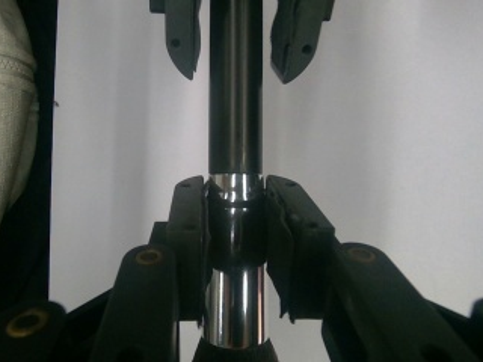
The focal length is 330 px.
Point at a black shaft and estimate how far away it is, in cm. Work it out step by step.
Location: (240, 113)
Edges: (210, 87), (260, 87)
Size in the image = 260 - 210 = 50 px
Physical size ~ 1.4 cm
Depth = focal length * physical size / size in the image = 330 * 1.4 / 50 = 9.2 cm
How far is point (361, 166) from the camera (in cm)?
19.7
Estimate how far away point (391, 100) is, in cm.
19.4
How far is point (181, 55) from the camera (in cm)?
8.7
